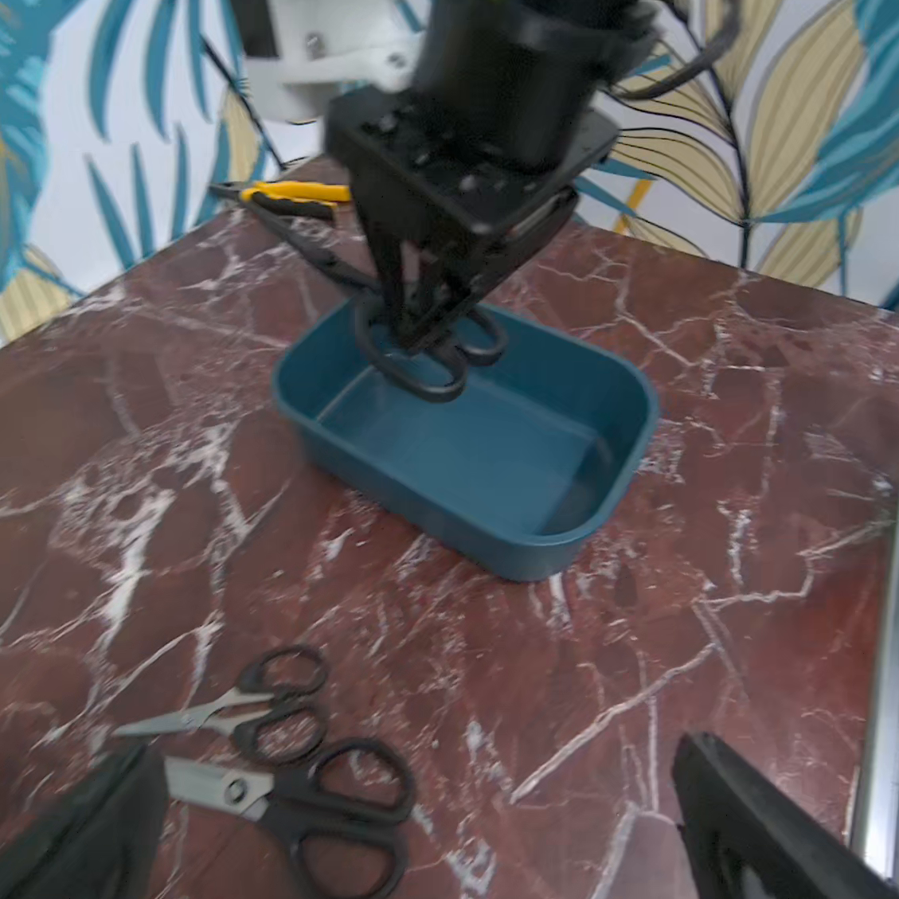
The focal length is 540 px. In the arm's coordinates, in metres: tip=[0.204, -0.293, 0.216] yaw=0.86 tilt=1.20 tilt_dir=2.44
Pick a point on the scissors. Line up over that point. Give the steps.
Scissors: pixel (288, 803)
Where the gripper would land: (428, 886)
Error right in the image ~ -0.069 m
Error up in the image ~ 0.031 m
Image right, in the arm's axes = (cos(yaw), sin(yaw)) = (cos(0.86), sin(0.86)) = (0.652, 0.758)
Image up, in the arm's axes = (-sin(yaw), cos(yaw)) = (-0.758, 0.652)
Move = error right * image right + error up * image up = -0.069 * (0.652, 0.758) + 0.031 * (-0.758, 0.652) = (-0.068, -0.032) m
Goal = tip + move = (0.204, -0.293) + (-0.068, -0.032) = (0.136, -0.325) m
Distance to move = sqrt((-0.068)**2 + (-0.032)**2) = 0.075 m
Lined up before moving (within 0.02 m)? 0.075 >= 0.02, so no
